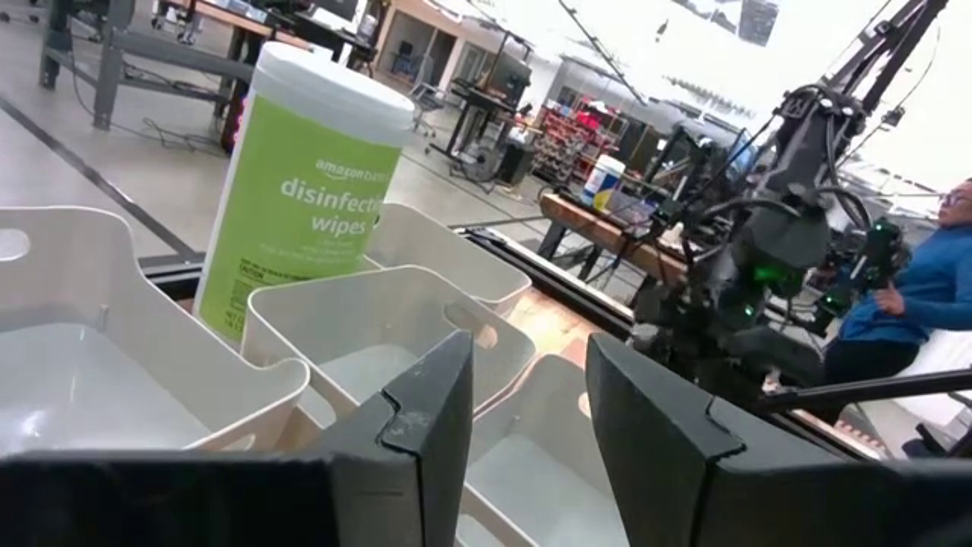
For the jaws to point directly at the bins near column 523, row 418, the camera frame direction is down.
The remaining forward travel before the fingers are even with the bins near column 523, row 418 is 0.25 m.
